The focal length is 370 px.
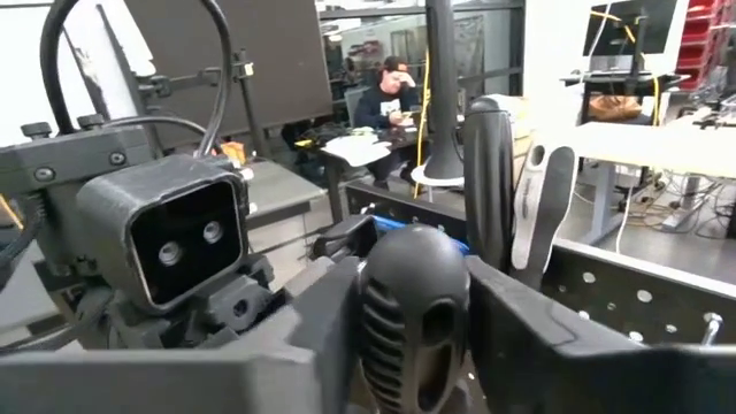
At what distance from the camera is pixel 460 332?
86 millimetres

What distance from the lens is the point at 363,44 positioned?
11.681 ft

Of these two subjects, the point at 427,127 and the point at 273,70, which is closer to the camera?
the point at 427,127

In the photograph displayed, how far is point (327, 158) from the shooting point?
7.872 ft

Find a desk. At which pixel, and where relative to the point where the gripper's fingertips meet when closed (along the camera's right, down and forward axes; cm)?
(398,137), offset (15.0, -49.8, 241.5)

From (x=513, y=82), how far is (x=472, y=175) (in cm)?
583.1

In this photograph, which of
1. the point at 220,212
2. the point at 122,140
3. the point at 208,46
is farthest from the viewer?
the point at 208,46

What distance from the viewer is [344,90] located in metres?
3.603

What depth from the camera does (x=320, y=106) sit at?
11.429 ft

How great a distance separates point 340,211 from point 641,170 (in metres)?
2.293

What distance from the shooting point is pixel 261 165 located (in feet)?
4.410

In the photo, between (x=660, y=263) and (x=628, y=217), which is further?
(x=628, y=217)

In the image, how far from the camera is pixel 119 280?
141mm

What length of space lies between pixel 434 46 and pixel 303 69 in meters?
1.843

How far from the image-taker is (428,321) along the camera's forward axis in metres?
0.082

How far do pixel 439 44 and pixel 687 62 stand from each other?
443.5 centimetres

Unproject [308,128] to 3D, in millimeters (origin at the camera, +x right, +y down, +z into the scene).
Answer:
(-635, -766, 3563)

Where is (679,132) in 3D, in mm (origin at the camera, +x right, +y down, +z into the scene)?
(1784, -441, 2154)
